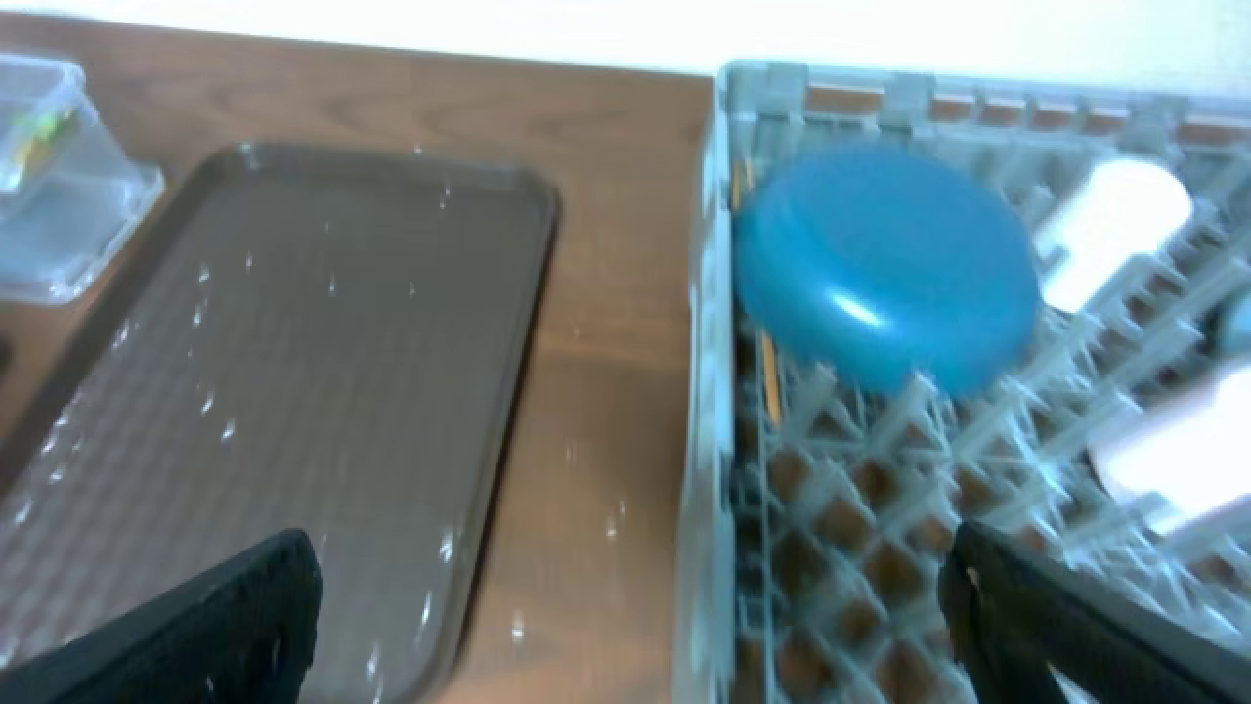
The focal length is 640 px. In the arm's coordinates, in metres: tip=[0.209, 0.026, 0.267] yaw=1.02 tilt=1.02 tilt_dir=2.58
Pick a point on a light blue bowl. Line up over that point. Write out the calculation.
Light blue bowl: pixel (884, 261)
Spot straight below the gripper: below the image
Gap right in the image ≈ 0.150 m
Gap up in the image ≈ 0.218 m
Image right, in the arm's axes = (cos(yaw), sin(yaw)) = (cos(1.02), sin(1.02)) = (0.523, 0.852)
Image up, in the arm's axes = (-sin(yaw), cos(yaw)) = (-0.852, 0.523)
Move = gap right × image right + gap up × image up = 0.150 × (0.523, 0.852) + 0.218 × (-0.852, 0.523) = (-0.107, 0.242) m
Goal = tip + move = (0.209, 0.026) + (-0.107, 0.242) = (0.102, 0.268) m
Distance to move = √((-0.107)² + 0.242²) = 0.265 m
Lined up before the move (within 0.02 m)? 0.265 ≥ 0.02, so no
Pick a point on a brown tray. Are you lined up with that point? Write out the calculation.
Brown tray: pixel (276, 397)
Spot straight below the gripper: below the image
Gap right in the image ≈ -0.221 m
Gap up in the image ≈ 0.176 m
Image right, in the arm's axes = (cos(yaw), sin(yaw)) = (cos(1.02), sin(1.02)) = (0.523, 0.852)
Image up, in the arm's axes = (-sin(yaw), cos(yaw)) = (-0.852, 0.523)
Move = gap right × image right + gap up × image up = -0.221 × (0.523, 0.852) + 0.176 × (-0.852, 0.523) = (-0.266, -0.096) m
Goal = tip + move = (0.209, 0.026) + (-0.266, -0.096) = (-0.057, -0.070) m
Distance to move = √((-0.266)² + (-0.096)²) = 0.283 m
Lined up (within 0.02 m)? 0.283 ≥ 0.02, so no
